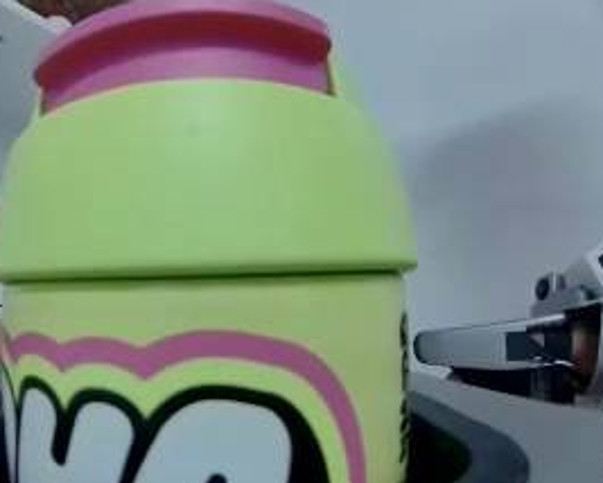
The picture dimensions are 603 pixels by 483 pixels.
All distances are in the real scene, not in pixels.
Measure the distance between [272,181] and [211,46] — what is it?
34 millimetres

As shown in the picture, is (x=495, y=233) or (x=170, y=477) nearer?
(x=170, y=477)

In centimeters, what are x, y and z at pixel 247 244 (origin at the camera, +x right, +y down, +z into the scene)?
(-0.9, 0.1, 5.6)

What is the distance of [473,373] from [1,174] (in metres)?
0.650

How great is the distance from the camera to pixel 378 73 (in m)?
0.575

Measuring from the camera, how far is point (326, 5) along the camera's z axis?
629mm

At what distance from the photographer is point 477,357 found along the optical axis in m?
0.223

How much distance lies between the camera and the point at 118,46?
58mm

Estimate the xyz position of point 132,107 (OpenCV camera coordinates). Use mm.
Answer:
(-30, -25, 53)

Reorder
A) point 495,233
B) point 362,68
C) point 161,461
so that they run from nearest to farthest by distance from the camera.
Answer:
point 161,461 < point 495,233 < point 362,68

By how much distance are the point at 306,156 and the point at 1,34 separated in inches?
18.20

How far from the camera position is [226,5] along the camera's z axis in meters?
0.061

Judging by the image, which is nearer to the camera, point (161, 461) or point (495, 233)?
point (161, 461)

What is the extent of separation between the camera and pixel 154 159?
0.053m

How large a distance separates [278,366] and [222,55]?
62mm

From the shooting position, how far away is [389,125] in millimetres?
557

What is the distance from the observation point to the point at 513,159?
1.576 feet

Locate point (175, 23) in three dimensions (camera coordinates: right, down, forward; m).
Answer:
(-0.024, -0.045, 0.058)

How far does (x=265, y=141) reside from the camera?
0.060 meters

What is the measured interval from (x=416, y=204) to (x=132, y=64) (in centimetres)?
51.1

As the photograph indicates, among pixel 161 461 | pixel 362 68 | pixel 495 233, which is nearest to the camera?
pixel 161 461

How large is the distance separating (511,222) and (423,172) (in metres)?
0.145

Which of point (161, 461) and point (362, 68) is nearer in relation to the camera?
point (161, 461)
